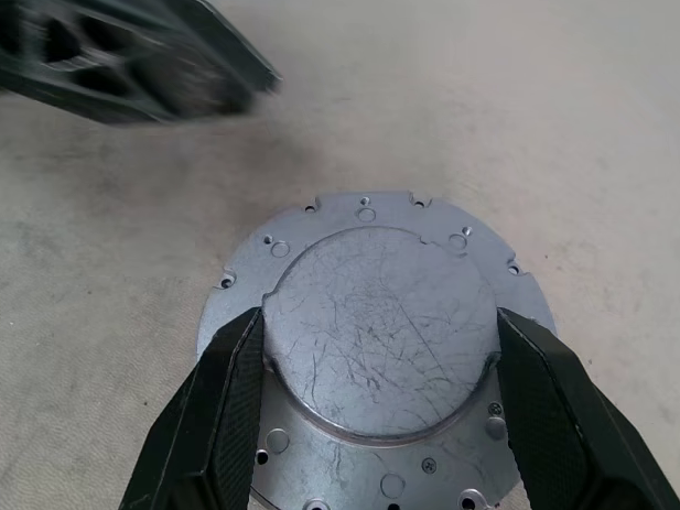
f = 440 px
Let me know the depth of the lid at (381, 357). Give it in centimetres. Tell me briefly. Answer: Depth: 9.6 centimeters.
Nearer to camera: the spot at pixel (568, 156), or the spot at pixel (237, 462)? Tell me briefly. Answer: Closer: the spot at pixel (237, 462)
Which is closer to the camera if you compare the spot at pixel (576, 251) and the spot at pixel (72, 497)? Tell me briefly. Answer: Closer: the spot at pixel (72, 497)
